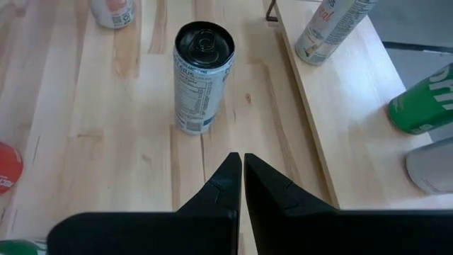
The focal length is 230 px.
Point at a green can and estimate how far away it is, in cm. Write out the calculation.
Location: (420, 108)
Edge pixels: (417, 84), (442, 125)
Size in pixels = sqrt((442 - 417)**2 + (125 - 84)**2) = 48 px
Physical size ~ 6.2 cm
Distance from the camera = focal length * physical size / size in pixels = 230 * 6.2 / 48 = 29.7 cm
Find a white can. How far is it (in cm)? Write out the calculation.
Location: (114, 11)
Edge pixels: (93, 14), (134, 14)
Size in pixels = 134 - 93 = 41 px
Physical size ~ 6.3 cm
Distance from the camera = focal length * physical size / size in pixels = 230 * 6.3 / 41 = 35.3 cm
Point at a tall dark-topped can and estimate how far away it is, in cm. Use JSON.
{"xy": [203, 50], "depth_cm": 20.6}
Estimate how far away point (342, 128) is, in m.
0.332
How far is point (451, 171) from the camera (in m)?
0.266
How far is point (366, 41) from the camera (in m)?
0.421
